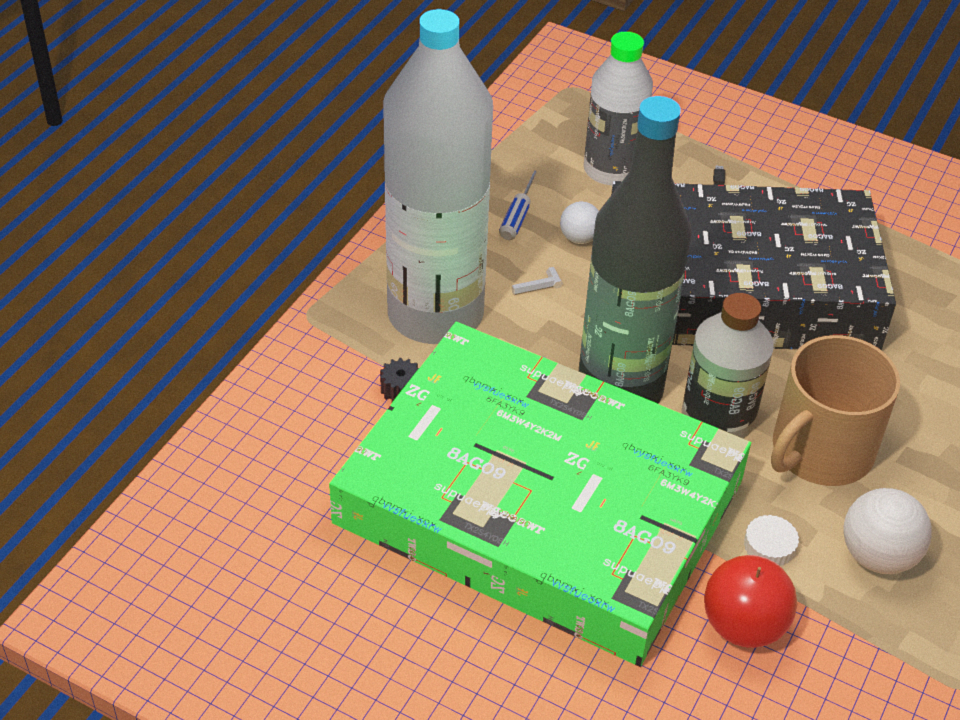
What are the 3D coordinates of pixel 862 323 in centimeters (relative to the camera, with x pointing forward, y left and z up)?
(136.1, -33.6, 3.2)

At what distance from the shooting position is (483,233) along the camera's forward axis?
1316 mm

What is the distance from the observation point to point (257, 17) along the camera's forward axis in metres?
3.026

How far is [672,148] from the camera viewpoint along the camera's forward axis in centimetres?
114.8

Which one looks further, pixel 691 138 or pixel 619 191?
pixel 691 138

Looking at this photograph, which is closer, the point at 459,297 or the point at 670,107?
the point at 670,107

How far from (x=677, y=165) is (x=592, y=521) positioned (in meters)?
0.505

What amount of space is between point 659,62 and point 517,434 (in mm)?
603

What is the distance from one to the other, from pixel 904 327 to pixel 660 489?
0.345m

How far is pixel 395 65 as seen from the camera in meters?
2.933

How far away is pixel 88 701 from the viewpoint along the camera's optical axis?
114.5 centimetres

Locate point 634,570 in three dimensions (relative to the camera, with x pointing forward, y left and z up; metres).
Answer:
(1.153, -0.115, -0.157)

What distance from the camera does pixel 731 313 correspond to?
122.8 centimetres

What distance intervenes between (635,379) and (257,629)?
1.219 feet

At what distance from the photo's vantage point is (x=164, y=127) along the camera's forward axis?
278.6 cm

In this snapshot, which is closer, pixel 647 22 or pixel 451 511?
pixel 451 511

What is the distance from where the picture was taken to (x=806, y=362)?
128.5cm
